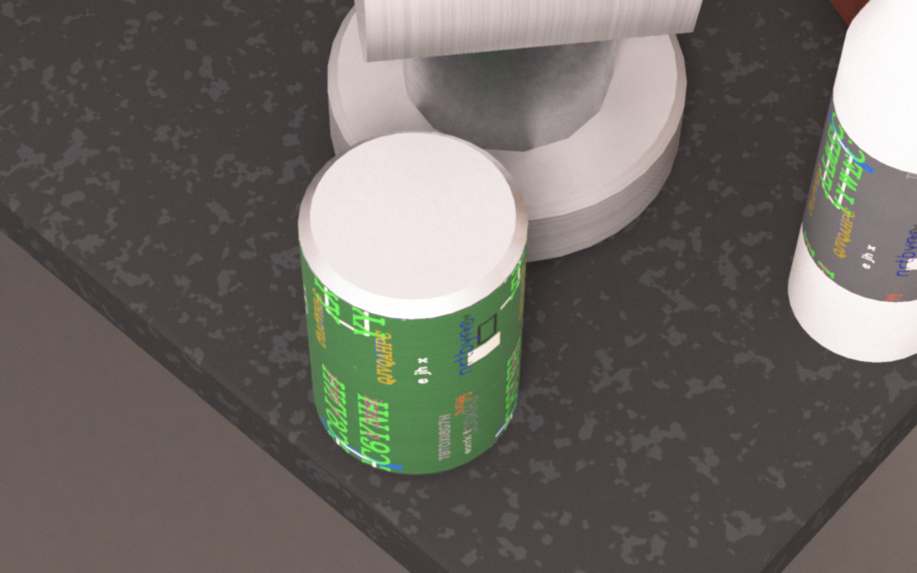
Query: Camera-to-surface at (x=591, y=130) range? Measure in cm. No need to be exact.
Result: 82 cm.
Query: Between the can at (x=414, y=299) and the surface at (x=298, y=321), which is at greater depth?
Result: The surface at (x=298, y=321).
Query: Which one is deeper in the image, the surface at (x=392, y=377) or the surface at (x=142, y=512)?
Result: The surface at (x=142, y=512).
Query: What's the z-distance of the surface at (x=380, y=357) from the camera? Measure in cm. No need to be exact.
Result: 71 cm.
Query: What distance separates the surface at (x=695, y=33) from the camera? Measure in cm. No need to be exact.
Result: 90 cm.
